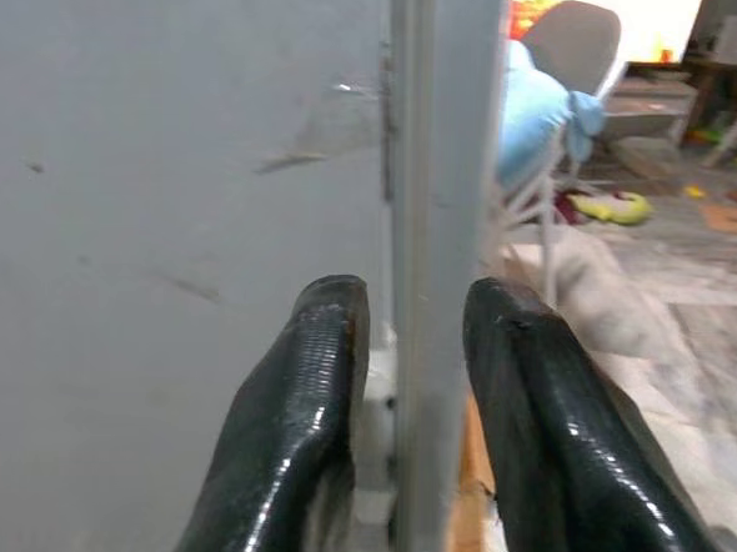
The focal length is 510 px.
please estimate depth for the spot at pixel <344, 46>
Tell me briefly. Approximately 0.163 meters.
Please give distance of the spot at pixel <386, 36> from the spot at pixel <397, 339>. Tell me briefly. Just about 0.126 meters.
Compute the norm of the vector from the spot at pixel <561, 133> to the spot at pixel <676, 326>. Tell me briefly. About 0.785 meters, straight-line.
